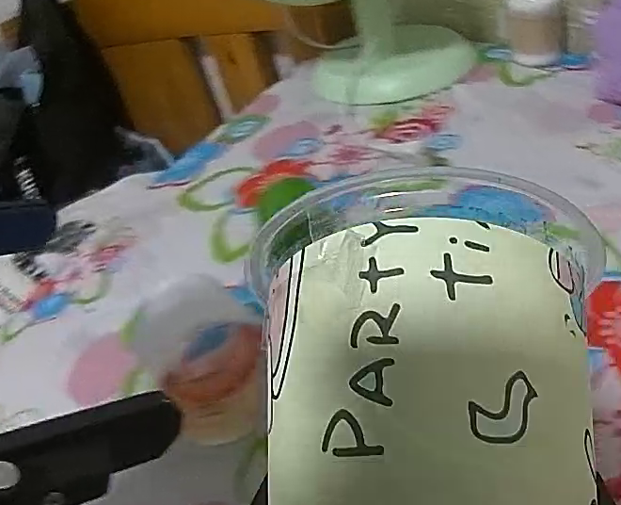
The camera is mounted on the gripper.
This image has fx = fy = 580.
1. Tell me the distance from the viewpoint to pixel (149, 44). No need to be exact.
0.94 metres
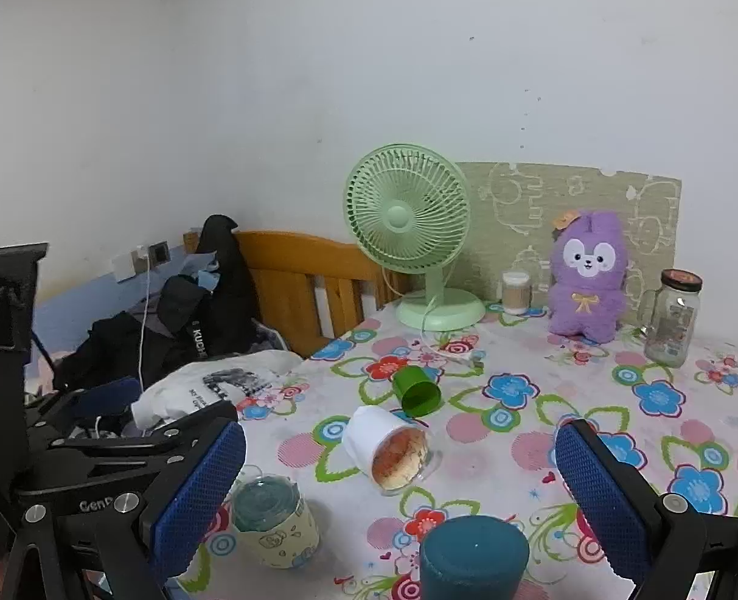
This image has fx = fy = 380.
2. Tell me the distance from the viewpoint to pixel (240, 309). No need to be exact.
1.11 metres
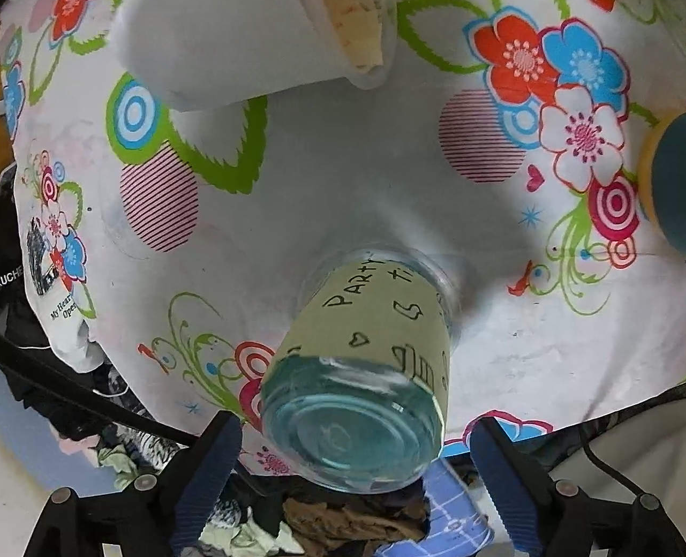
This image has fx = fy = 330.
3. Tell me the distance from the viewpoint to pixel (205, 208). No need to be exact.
0.15 metres
